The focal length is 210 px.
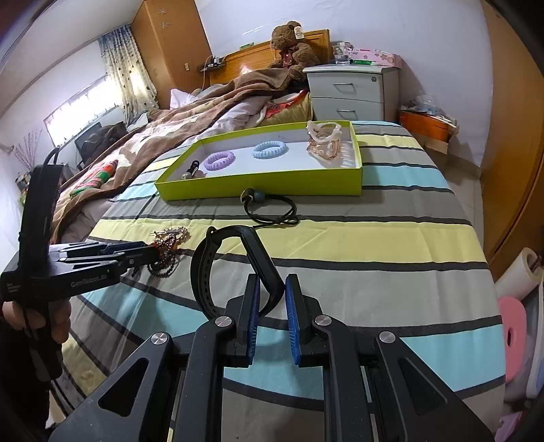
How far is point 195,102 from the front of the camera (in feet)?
4.12

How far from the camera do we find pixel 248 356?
6.2cm

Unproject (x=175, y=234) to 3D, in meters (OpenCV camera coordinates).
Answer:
(-0.110, 0.007, 0.226)

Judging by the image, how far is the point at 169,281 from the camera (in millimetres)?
182

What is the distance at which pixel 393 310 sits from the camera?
4.66 inches

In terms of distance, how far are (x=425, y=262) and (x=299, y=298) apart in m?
0.12

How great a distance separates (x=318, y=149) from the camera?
0.25 metres

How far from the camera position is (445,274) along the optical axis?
0.12 m

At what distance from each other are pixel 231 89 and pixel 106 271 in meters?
1.41

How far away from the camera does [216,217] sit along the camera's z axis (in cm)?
23.3

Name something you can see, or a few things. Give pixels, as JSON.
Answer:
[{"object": "black band", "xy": [221, 258]}]

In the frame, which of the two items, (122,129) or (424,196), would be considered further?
(122,129)

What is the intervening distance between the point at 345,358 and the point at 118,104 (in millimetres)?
3091

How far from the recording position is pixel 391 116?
33.13 inches

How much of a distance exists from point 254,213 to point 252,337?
16.2 cm

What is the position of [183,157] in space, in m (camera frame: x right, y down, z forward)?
(-0.152, -0.125, 0.329)

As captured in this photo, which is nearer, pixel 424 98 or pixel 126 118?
pixel 424 98

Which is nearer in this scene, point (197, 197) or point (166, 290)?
point (166, 290)
